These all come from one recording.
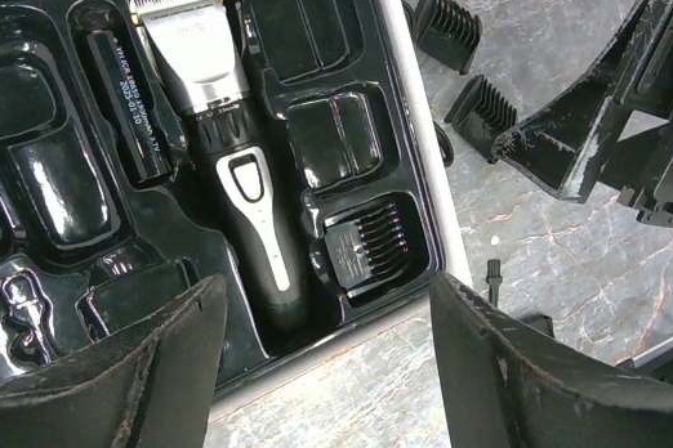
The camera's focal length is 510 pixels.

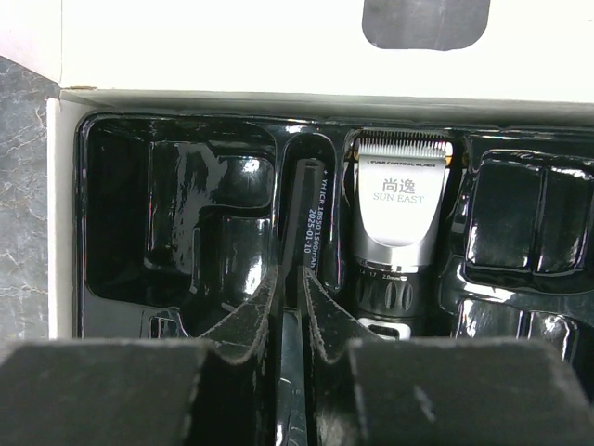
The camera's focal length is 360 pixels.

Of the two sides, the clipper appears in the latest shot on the right.
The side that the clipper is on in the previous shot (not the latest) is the left.
